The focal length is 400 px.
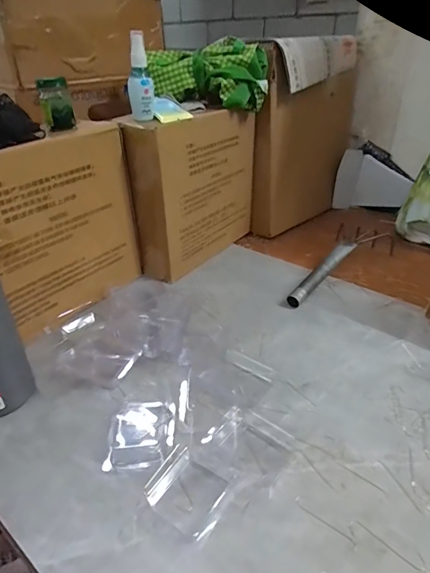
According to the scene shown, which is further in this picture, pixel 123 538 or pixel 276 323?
pixel 276 323

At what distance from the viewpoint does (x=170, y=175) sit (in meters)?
0.66

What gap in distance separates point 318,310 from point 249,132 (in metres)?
0.38

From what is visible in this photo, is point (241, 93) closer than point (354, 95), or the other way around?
point (241, 93)

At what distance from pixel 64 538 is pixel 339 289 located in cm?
54.3

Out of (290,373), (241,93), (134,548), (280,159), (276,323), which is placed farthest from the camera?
(280,159)

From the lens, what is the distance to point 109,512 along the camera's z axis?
1.271 feet

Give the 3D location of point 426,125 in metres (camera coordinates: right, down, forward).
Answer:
(0.493, -0.375, 0.938)

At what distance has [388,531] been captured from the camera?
365mm

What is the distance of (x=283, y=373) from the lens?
53.6cm

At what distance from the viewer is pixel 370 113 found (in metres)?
1.02

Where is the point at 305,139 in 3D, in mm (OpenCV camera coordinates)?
(203, -329, 899)

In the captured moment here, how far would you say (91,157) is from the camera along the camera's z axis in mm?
602

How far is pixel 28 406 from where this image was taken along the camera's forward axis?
0.51 metres

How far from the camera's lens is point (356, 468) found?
419mm

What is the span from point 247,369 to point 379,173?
2.358ft

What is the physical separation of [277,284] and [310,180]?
1.176 ft

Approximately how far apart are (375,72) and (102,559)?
1.09m

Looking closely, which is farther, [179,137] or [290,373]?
[179,137]

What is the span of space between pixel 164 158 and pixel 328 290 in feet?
1.17

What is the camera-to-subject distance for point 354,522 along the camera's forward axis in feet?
1.22

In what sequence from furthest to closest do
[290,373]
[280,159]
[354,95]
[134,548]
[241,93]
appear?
[354,95], [280,159], [241,93], [290,373], [134,548]

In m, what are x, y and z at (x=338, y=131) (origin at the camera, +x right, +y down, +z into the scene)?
(0.310, -0.391, 1.012)
